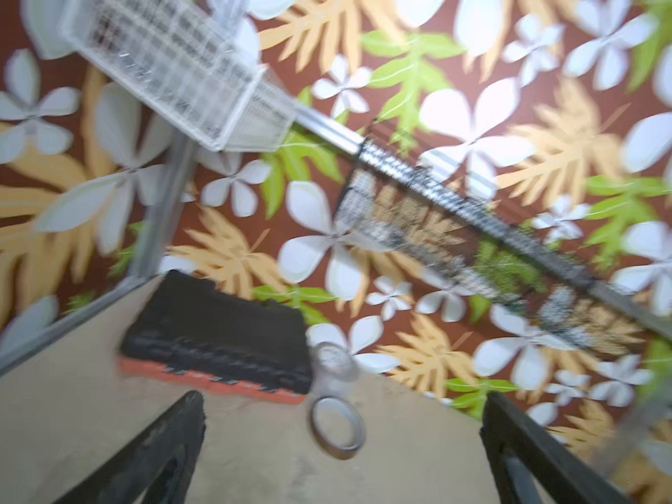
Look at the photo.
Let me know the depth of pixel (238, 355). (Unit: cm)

It's about 40.6 cm away.

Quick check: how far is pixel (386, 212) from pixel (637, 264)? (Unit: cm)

Roughly 56.3 cm in a straight line.

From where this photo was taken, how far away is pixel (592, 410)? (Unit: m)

Looks like 0.708 m.

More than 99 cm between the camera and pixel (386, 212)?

No

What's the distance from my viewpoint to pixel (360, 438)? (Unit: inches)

Estimated at 17.4 in.

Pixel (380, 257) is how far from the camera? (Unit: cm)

Close to 60.4 cm.

